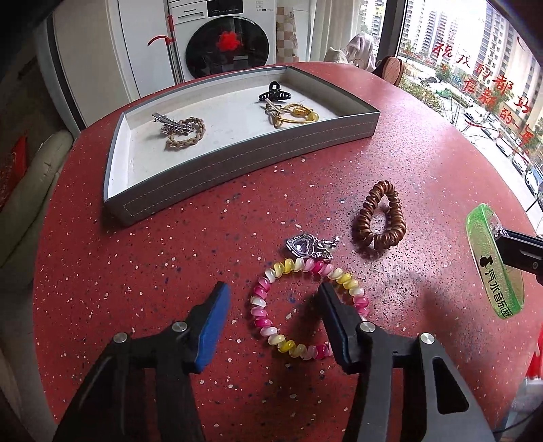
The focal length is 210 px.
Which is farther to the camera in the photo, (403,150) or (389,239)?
(403,150)

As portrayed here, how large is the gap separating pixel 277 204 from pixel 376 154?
5.31 inches

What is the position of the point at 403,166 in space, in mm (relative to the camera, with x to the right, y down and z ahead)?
(147, -75, 196)

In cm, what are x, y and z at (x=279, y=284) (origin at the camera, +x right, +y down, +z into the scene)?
(0.4, 3.3, 13.1)

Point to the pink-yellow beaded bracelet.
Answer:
(305, 306)

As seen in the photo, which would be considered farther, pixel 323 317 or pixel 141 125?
pixel 141 125

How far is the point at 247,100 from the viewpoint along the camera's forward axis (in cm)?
26.1

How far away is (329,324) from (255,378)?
0.056 meters

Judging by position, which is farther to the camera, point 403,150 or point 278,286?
point 403,150

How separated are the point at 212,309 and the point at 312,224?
9.5cm

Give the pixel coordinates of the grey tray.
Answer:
(237, 159)

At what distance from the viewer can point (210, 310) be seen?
0.089 m

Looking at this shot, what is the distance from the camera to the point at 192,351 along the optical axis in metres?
0.065

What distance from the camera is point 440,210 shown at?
0.164m

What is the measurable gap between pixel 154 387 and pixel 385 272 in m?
0.177

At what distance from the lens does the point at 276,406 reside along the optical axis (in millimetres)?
90

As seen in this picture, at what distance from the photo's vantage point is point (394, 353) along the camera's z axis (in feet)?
0.203

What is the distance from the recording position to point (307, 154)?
19.6 centimetres

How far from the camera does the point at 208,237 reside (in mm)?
148
